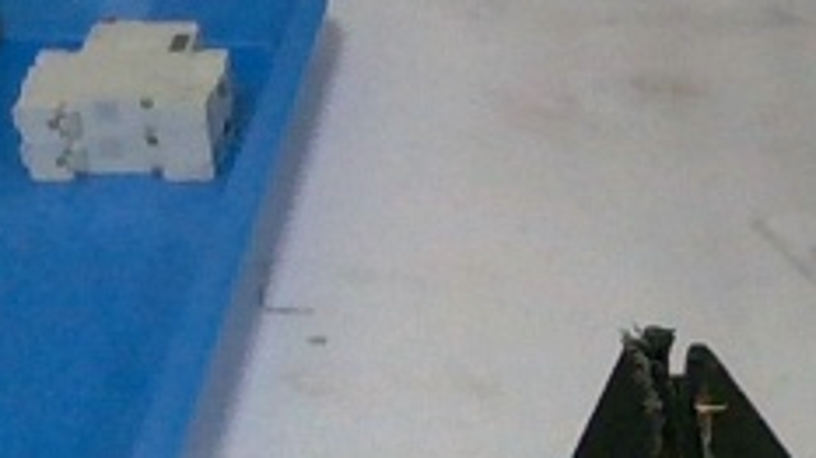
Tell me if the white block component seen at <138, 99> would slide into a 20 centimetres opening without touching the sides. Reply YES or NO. YES
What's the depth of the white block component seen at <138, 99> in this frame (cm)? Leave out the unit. 54
